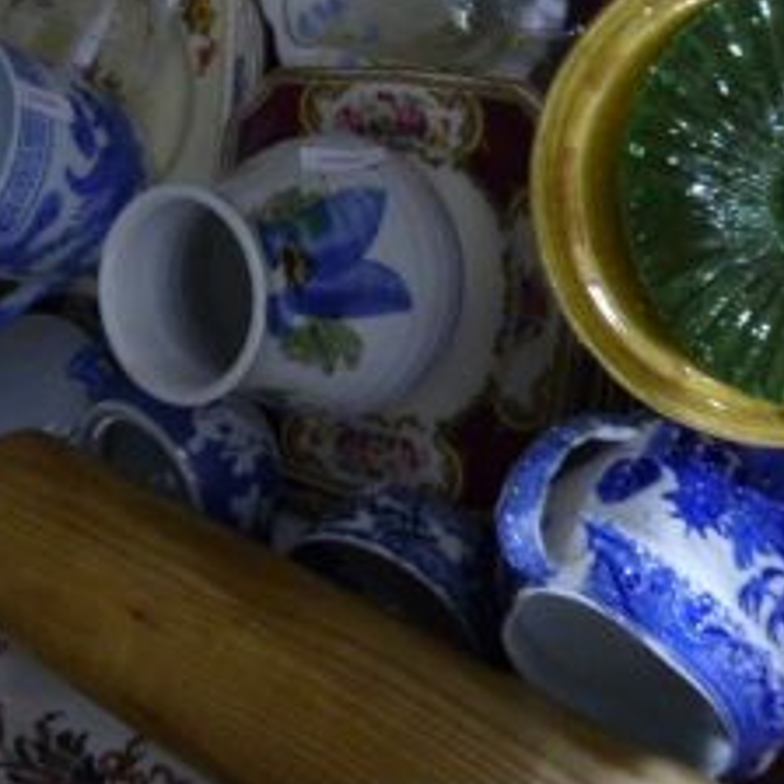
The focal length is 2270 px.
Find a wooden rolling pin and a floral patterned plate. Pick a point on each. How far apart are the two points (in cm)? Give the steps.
Wooden rolling pin: at (243, 645), depth ≈ 72.2 cm
Floral patterned plate: at (495, 292), depth ≈ 87.0 cm
Gap across the image ≈ 13.4 cm
Depth gap = 87.0 − 72.2 = 14.8 cm
Distance = √(gap across the image² + depth gap²) = √(13.4² + 14.8²) = 20.0 cm
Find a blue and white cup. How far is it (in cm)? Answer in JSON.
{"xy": [670, 586], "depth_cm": 69.8}
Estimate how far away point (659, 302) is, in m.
0.721
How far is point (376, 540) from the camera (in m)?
0.803
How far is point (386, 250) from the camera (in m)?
0.809
